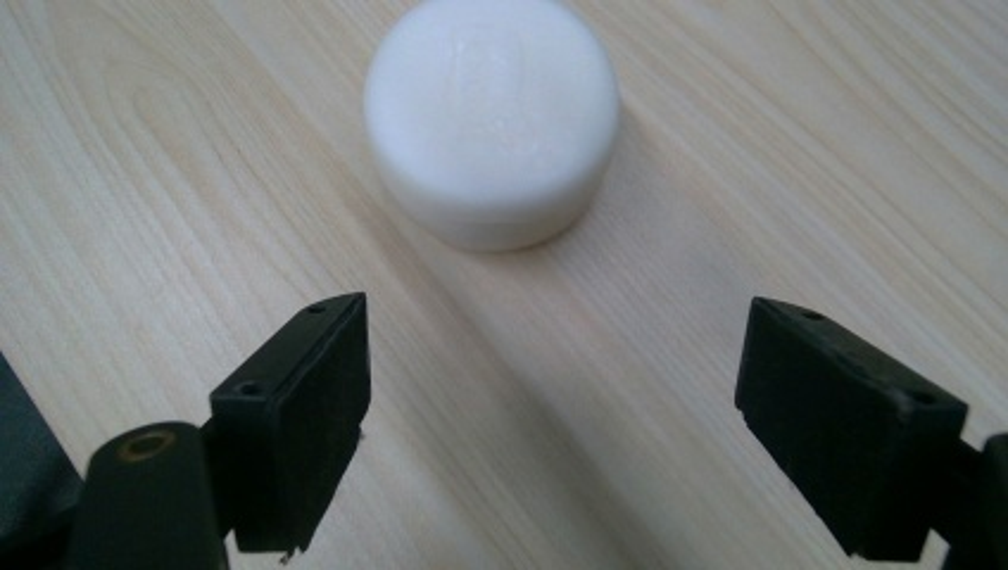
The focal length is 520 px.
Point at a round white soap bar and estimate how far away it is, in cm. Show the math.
Position in the image: (490, 98)
Edge pixels: (367, 124), (616, 124)
Size in the image = 616 - 367 = 249 px
Actual size ≈ 6.0 cm
Depth = focal length · actual size / size in the image = 520 · 6.0 / 249 = 12.5 cm
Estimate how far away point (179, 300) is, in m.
0.146
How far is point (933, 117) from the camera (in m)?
0.165
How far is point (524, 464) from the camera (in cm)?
14.0
